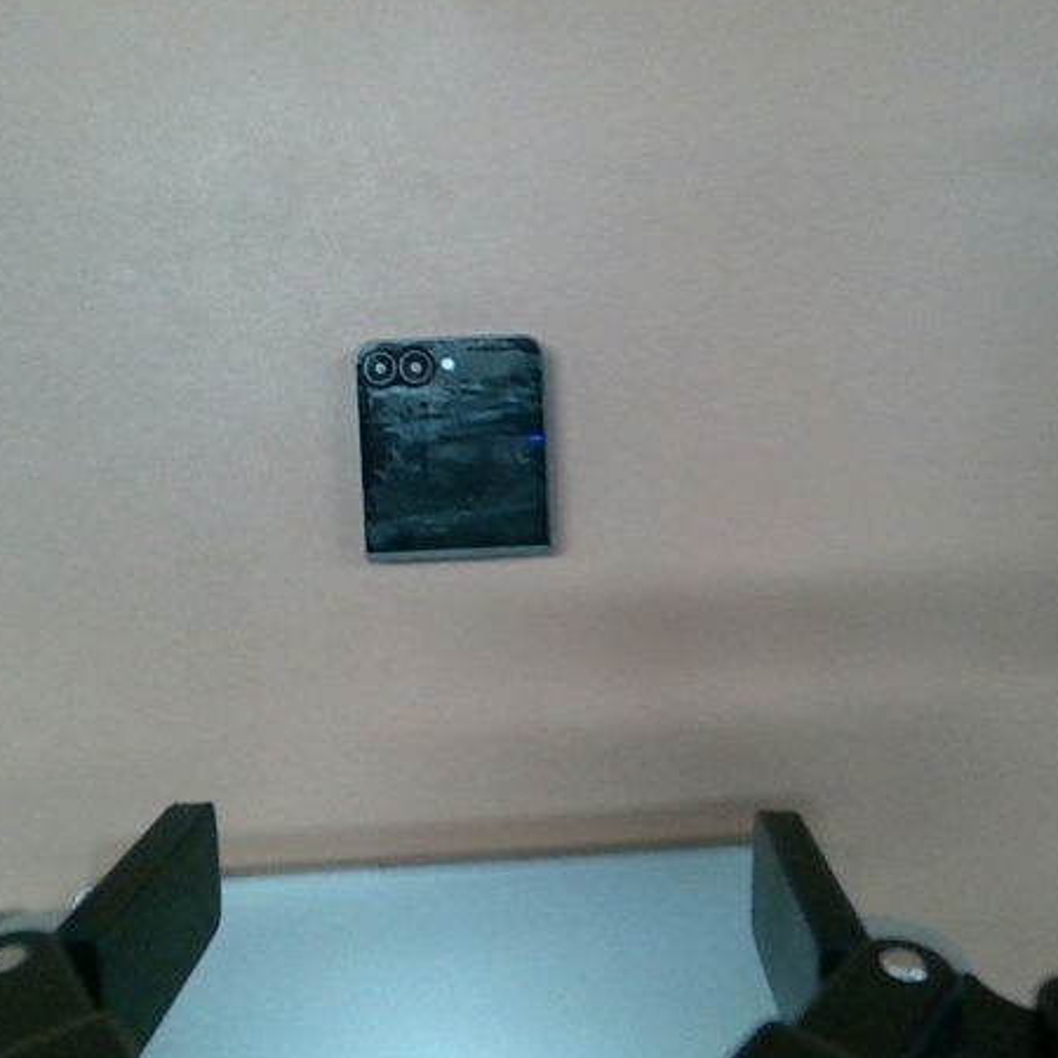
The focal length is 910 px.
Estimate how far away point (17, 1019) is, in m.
0.097
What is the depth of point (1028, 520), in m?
0.364
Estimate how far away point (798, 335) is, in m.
0.356
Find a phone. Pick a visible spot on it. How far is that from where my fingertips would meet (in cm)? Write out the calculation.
Where the fingertips would meet: at (493, 833), depth ≈ 16.4 cm
Phone: at (450, 405), depth ≈ 35.1 cm
Ahead = object depth - fingertip depth = 35.1 - 16.4 = 18.7 cm
Right of the fingertips ≈ -2.9 cm
Down from the fingertips ≈ -9.7 cm
Straight-line distance = √(ahead² + right² + down²) = √(18.7² + (-2.9)² + (-9.7)²) = 21.3 cm
